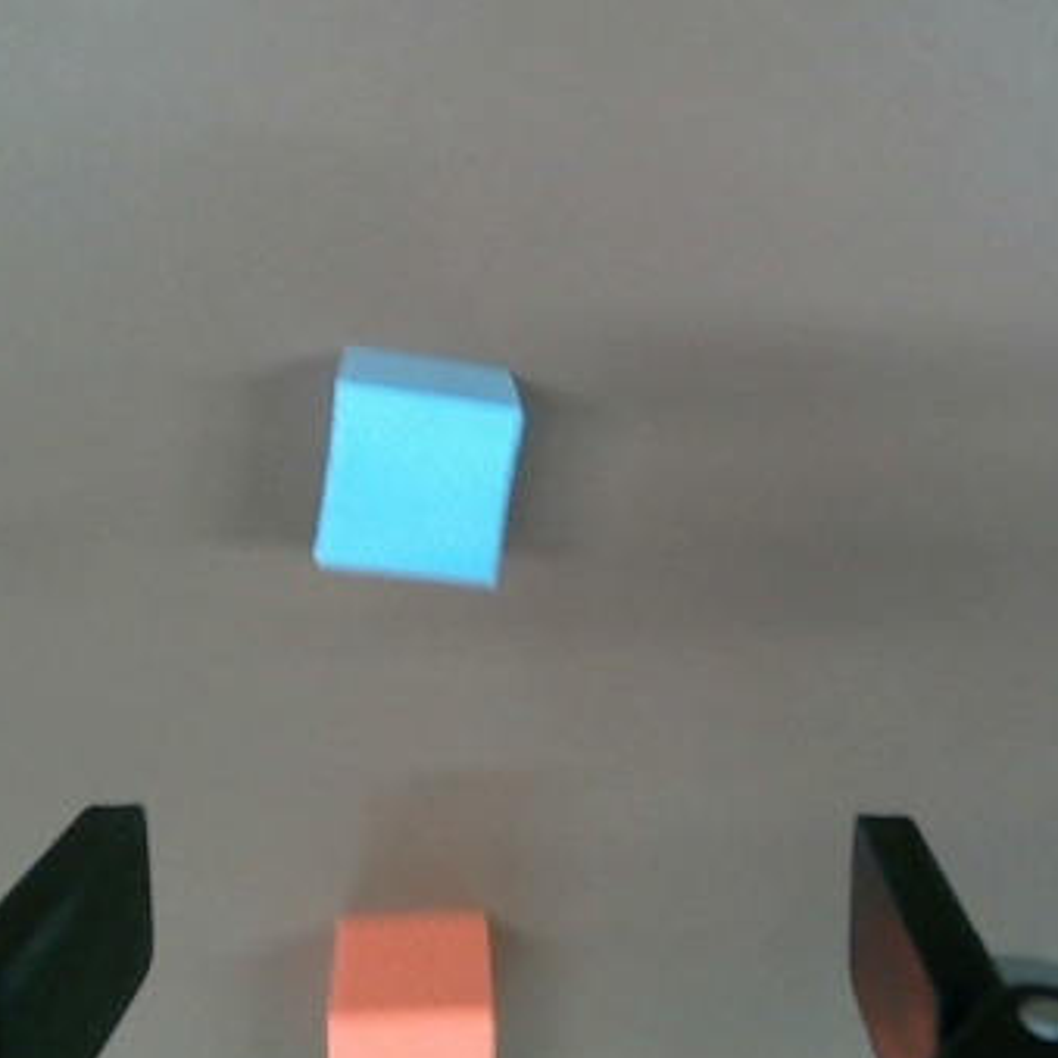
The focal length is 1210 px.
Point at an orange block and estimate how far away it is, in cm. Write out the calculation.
Position in the image: (413, 972)
Endpoints: (329, 1028), (494, 1028)
Span in pixels = 494 - 329 = 165 px
Physical span ~ 6.0 cm
Distance from the camera = focal length * physical span / span in pixels = 1210 * 6.0 / 165 = 44.0 cm
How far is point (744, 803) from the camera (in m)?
0.500
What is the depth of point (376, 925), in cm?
48.7
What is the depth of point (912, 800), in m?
0.511
